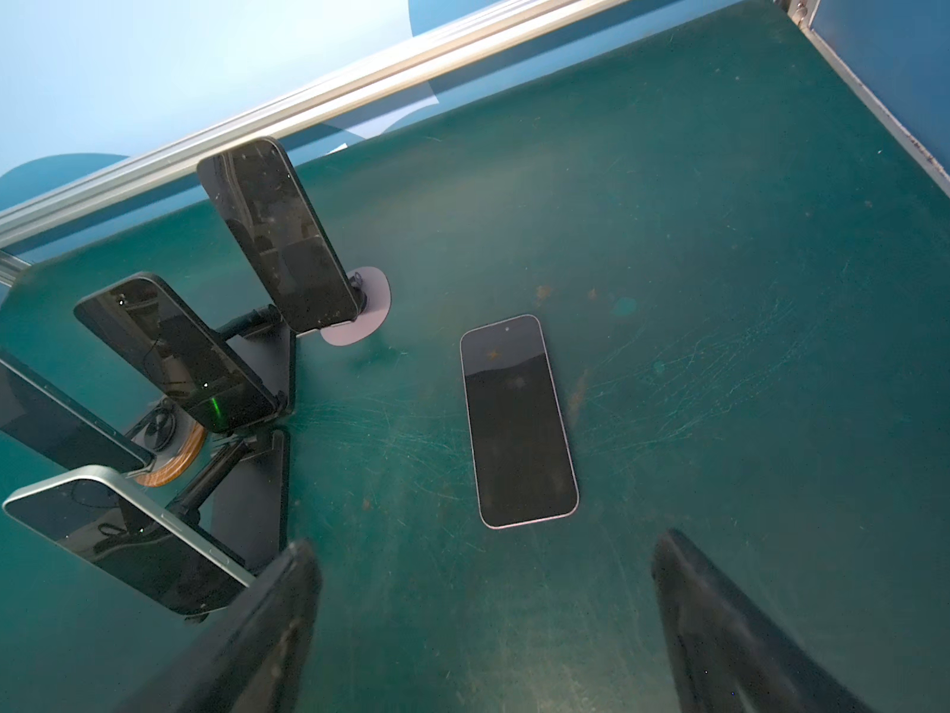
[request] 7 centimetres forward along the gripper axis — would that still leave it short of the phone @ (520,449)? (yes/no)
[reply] Yes.
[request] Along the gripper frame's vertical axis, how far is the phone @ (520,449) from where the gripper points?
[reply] Down 12.0 centimetres.
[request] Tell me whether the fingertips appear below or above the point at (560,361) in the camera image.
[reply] Below.
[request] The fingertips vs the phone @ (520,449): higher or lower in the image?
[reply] Lower.
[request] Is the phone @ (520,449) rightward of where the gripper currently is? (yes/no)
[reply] Yes.
